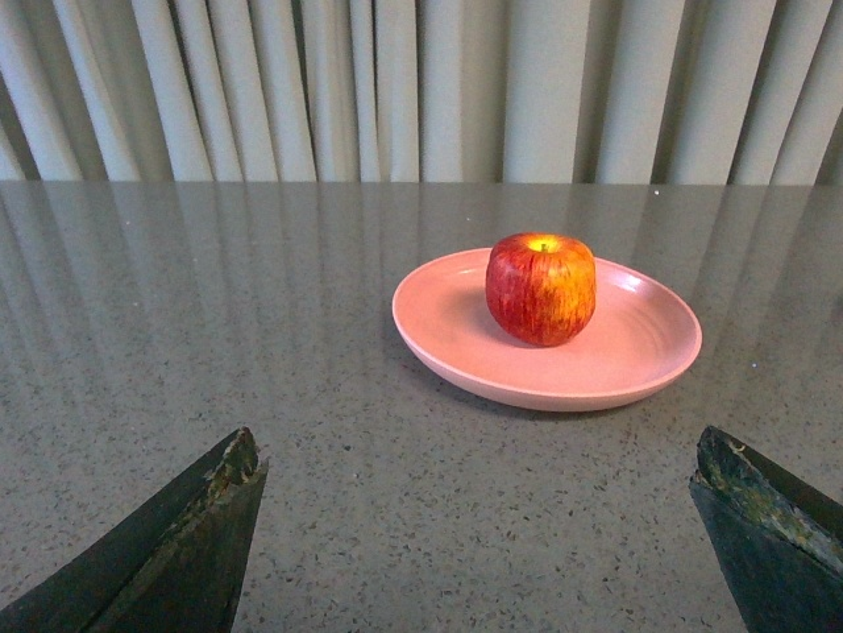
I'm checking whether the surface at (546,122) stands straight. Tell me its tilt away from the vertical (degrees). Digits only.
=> 5
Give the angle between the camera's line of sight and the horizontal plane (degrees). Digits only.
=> 29
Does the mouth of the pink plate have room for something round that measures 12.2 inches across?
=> no
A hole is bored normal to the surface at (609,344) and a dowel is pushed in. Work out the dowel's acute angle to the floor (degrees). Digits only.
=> 86
